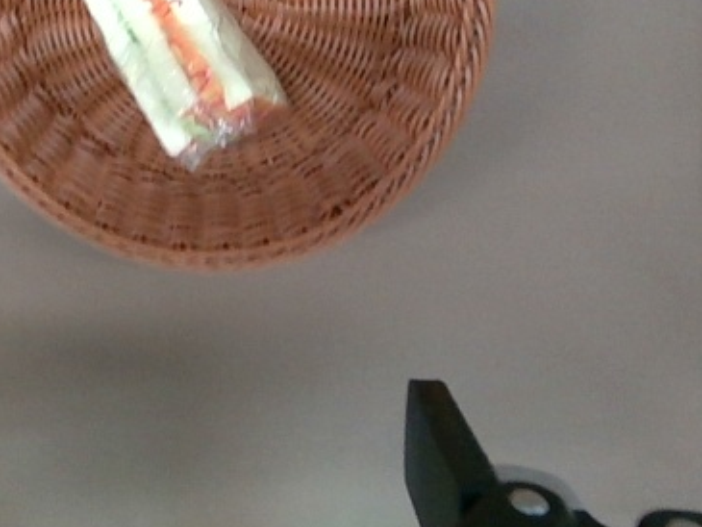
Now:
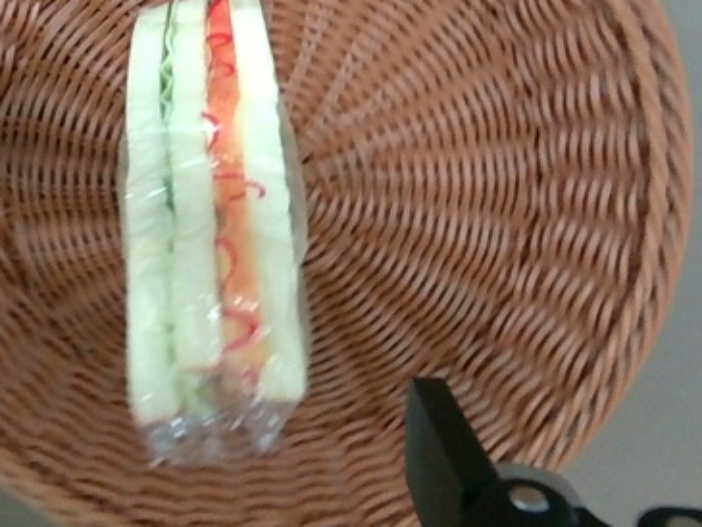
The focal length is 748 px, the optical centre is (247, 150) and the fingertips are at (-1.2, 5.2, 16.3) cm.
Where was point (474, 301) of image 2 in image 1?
[377, 53]
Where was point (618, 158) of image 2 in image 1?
out of view
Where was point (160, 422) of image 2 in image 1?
[183, 151]
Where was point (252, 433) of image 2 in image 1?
[236, 131]
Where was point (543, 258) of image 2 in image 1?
[418, 10]
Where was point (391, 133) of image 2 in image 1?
out of view
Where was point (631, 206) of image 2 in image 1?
out of view
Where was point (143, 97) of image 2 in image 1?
out of view
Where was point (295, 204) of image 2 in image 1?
out of view
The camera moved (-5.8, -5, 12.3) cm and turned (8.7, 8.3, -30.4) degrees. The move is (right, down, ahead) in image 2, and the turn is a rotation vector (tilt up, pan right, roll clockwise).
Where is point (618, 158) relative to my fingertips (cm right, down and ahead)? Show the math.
Match in image 1: out of view, so can't triangulate
Estimated depth ≈ 26.3 cm
Right of the camera = (x − centre x) × depth ÷ focal length = (618 − 247) × 26.3 ÷ 748 = 13.0 cm
Down from the camera = (y − centre y) × depth ÷ focal length = (158 − 150) × 26.3 ÷ 748 = 0.3 cm
From the fingertips = (right, down, depth) − fingertips = (13.0, 0.3, 26.3) − (-1.2, 5.2, 16.3) = (14.2, -4.9, 10.0) cm
Would closing now pinch that exact spot? no
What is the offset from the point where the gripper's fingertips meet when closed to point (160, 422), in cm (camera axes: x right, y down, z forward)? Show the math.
Match in image 1: (183, 151)
Lens distortion: small
With the camera's turn undone = (183, 151) rotated by (-8.7, -8.3, 30.4) degrees = (54, 199)
Parallax in y = 199 − 422 = -223 px
Pixels from centre = 199 − 150 = 49 px
Depth = (focal length × move down − pixels from centre × move ahead) ÷ parallax = (748 × (-5) − 49 × 12.3) ÷ (-223) = (-3740 − 602.7) ÷ (-223) = -4342.7 ÷ (-223) = 19.5 cm
Right of the camera = (x − centre x) × depth ÷ focal length = (160 − 247) × 19.5 ÷ 748 = -2.3 cm
Down from the camera = (y − centre y) × depth ÷ focal length = (422 − 150) × 19.5 ÷ 748 = 7.1 cm
From the fingertips = (right, down, depth) − fingertips = (-2.3, 7.1, 19.5) − (-1.2, 5.2, 16.3) = (-1.1, 1.9, 3.2) cm
Would closing now pinch that exact spot? no
